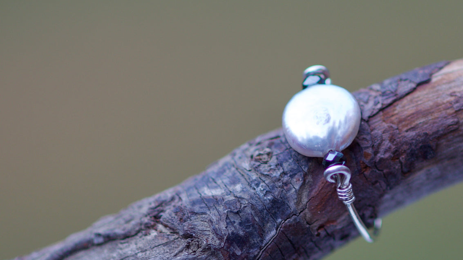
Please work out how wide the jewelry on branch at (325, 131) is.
Around 1.0 cm, I'd say.
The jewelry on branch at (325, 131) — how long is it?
I'd say 2.5 cm.
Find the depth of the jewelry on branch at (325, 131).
That's 8.2 cm.
